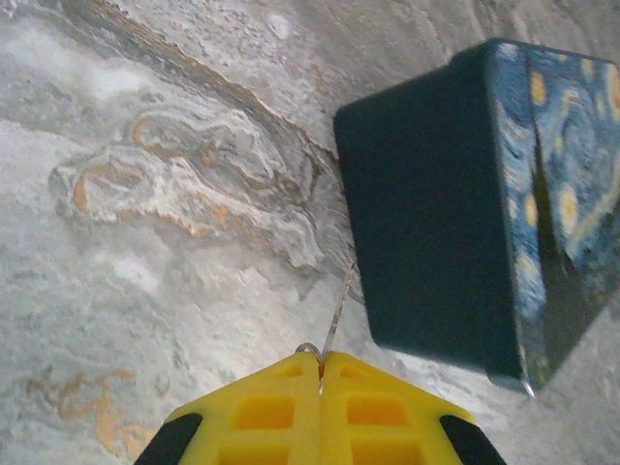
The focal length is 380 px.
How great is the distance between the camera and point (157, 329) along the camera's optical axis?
124 mm

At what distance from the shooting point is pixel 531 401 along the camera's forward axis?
1.033 feet

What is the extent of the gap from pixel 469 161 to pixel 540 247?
0.046 metres

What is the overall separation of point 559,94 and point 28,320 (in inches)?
8.15

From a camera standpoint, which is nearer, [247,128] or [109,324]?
[109,324]

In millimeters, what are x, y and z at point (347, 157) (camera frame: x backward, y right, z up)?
(-173, 18, 34)

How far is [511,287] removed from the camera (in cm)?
12.8

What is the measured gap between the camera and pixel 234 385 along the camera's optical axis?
0.244 ft

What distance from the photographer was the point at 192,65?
0.134 metres

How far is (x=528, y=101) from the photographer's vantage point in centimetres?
13.7

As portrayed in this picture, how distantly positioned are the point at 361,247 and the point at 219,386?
3.39 inches

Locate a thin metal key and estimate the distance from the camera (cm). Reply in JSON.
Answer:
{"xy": [337, 312], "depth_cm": 17.1}

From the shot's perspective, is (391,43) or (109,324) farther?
(391,43)

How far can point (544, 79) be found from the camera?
5.83 inches

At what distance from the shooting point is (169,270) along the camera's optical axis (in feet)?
0.416

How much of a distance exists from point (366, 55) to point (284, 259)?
0.115m

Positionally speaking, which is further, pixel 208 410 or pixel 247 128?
pixel 247 128

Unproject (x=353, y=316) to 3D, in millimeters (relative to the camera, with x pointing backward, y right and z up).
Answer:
(-183, 22, -40)
